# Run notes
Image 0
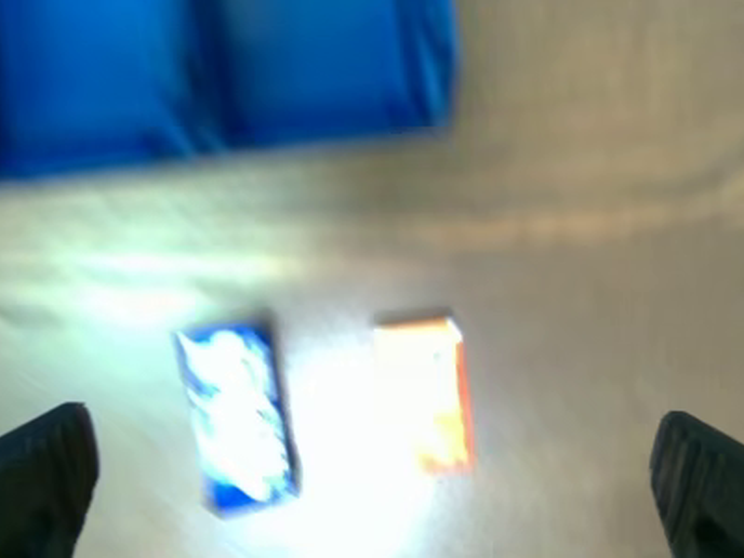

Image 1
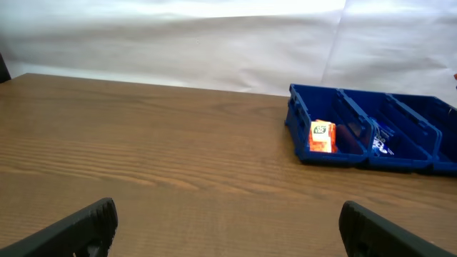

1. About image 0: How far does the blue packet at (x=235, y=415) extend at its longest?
I make the blue packet at (x=235, y=415) about 8.5 centimetres.
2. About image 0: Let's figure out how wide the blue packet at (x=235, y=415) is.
Probably around 4.3 centimetres.
